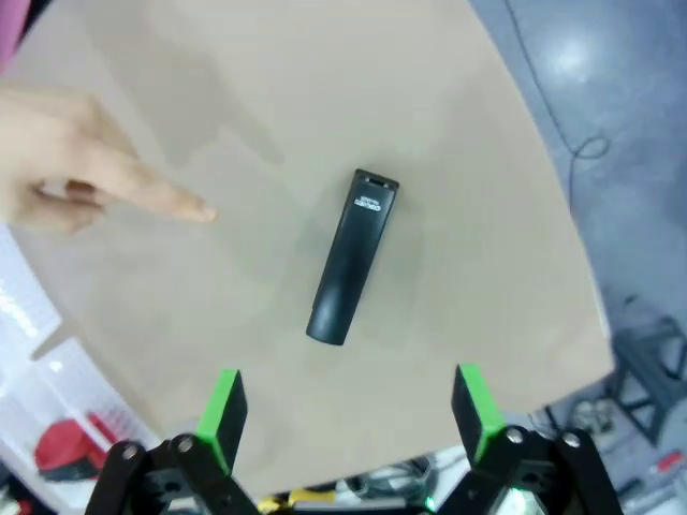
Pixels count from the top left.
Range to the surface at (276, 366)? Report lengths in inches. Round it. Answer in JSON.
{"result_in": 14}

Checking: how far is the surface at (64, 395) from my camera right now? Report lengths in inches. Round it. Answer in JSON.
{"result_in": 13}

Q: distance between the surface at (540, 283) and the surface at (76, 173)? Report lengths in inches. Round it. Answer in JSON.
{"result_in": 13}

Camera-to-surface at (540, 283) range? Report lengths in inches. Round it. Answer in JSON.
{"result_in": 11}

camera to the surface at (76, 173) distance pls
Report lengths in inches. Round it. Answer in JSON.
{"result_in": 6}

